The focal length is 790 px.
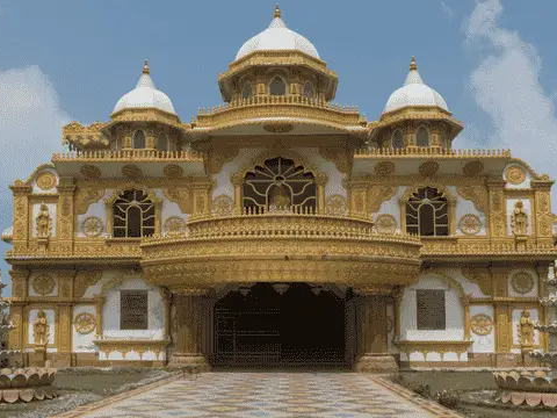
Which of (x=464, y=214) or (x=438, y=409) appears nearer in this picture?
(x=438, y=409)

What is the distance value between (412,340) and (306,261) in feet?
21.5

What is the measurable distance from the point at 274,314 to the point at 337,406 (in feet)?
52.5

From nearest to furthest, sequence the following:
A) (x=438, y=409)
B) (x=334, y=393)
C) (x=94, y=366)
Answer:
(x=438, y=409) → (x=334, y=393) → (x=94, y=366)

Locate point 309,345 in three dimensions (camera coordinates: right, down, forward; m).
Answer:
(1.26, 5.59, 32.26)

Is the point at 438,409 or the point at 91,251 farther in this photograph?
the point at 91,251

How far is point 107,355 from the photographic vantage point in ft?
94.9

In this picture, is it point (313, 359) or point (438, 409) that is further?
point (313, 359)

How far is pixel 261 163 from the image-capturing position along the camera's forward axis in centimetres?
2998

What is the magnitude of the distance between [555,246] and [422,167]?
18.2 ft

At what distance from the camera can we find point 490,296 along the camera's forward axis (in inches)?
1141

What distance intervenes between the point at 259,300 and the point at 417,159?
843 centimetres

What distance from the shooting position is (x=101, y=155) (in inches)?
1168

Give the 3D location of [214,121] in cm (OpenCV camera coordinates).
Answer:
(-242, -330, 2960)

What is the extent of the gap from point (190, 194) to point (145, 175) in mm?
1870

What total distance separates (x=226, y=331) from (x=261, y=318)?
1.71 m

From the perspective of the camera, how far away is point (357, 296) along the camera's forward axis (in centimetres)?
2675

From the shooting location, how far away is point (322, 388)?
20.1 metres

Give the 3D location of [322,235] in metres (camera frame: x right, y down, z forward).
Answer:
(1.36, 0.81, 24.55)

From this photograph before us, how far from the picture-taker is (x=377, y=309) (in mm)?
25874

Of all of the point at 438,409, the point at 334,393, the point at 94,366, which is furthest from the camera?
the point at 94,366

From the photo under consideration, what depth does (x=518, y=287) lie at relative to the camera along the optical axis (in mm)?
29040

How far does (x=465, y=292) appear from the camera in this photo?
95.1 feet
